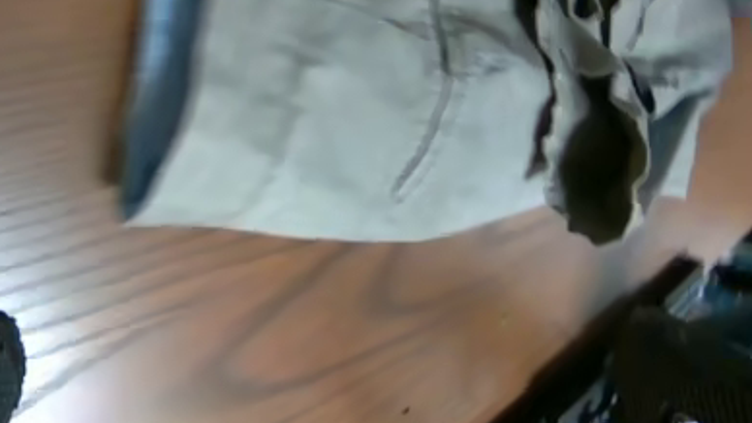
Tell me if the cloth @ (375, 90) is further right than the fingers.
yep
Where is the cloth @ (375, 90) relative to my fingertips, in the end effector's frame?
2.1 cm to the right, 2.0 cm down, 14.2 cm forward
